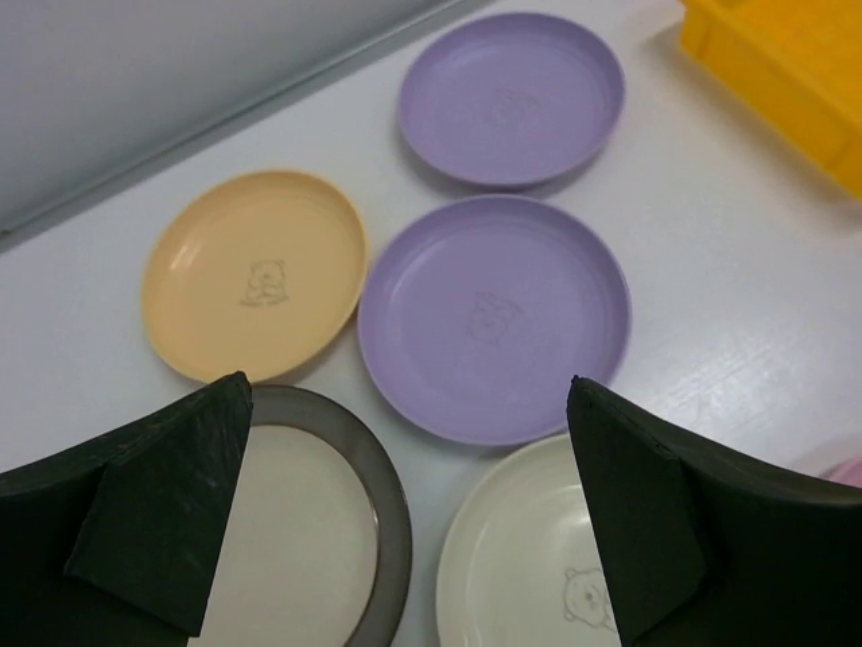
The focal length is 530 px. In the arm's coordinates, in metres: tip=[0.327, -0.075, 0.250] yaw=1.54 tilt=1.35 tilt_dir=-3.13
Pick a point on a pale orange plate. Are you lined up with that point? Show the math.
Pale orange plate: at (256, 275)
Where the gripper would land if it went straight down: (490, 509)
Gap right in the picture ~ -0.188 m
Gap up in the picture ~ 0.192 m
Picture right, in the arm's axes = (cos(yaw), sin(yaw)) = (cos(1.54), sin(1.54)) = (0.031, 1.000)
Picture up, in the arm's axes = (-sin(yaw), cos(yaw)) = (-1.000, 0.031)
Move = gap right * picture right + gap up * picture up = -0.188 * (0.031, 1.000) + 0.192 * (-1.000, 0.031) = (-0.198, -0.182) m
Goal = tip + move = (0.327, -0.075) + (-0.198, -0.182) = (0.129, -0.257) m
Length of the move = sqrt((-0.198)**2 + (-0.182)**2) = 0.269 m
Lined up (within 0.02 m)? 0.269 >= 0.02, so no
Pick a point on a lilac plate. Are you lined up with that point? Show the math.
Lilac plate: at (494, 299)
Where the gripper would land if it went straight down: (490, 509)
Gap right in the picture ~ 0.012 m
Gap up in the picture ~ 0.154 m
Picture right, in the arm's axes = (cos(yaw), sin(yaw)) = (cos(1.54), sin(1.54)) = (0.031, 1.000)
Picture up, in the arm's axes = (-sin(yaw), cos(yaw)) = (-1.000, 0.031)
Move = gap right * picture right + gap up * picture up = 0.012 * (0.031, 1.000) + 0.154 * (-1.000, 0.031) = (-0.154, 0.017) m
Goal = tip + move = (0.327, -0.075) + (-0.154, 0.017) = (0.173, -0.058) m
Length of the move = sqrt((-0.154)**2 + 0.017**2) = 0.155 m
Lined up (within 0.02 m)? 0.155 >= 0.02, so no
